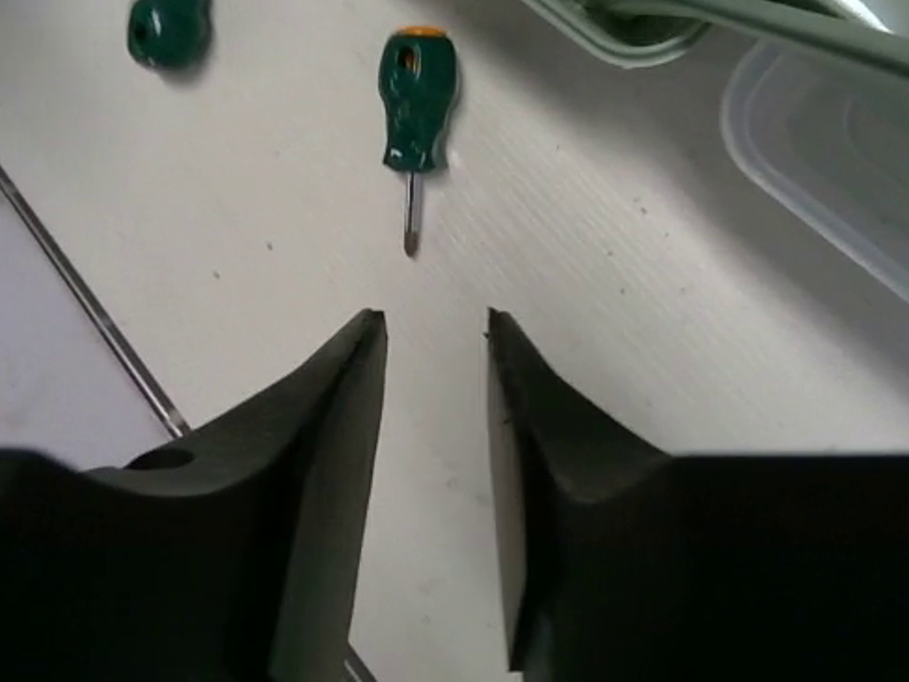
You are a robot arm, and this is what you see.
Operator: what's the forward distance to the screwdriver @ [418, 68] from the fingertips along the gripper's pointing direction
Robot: 167 mm
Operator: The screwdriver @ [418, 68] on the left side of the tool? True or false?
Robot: True
